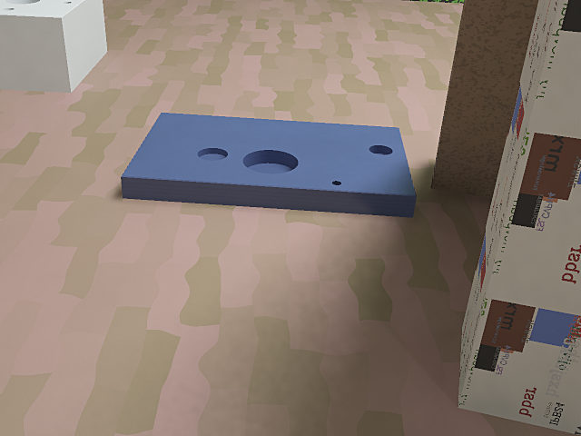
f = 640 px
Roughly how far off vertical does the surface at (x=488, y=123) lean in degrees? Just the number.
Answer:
37
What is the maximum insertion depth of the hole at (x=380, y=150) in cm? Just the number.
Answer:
0.5
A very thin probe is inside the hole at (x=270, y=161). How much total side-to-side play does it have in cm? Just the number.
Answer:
2.8
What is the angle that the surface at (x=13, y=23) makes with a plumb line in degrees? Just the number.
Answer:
0
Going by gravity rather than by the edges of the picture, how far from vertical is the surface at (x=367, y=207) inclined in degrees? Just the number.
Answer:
0
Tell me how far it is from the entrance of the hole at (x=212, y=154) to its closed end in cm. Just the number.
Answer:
0.3
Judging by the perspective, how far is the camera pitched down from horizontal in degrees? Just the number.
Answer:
30
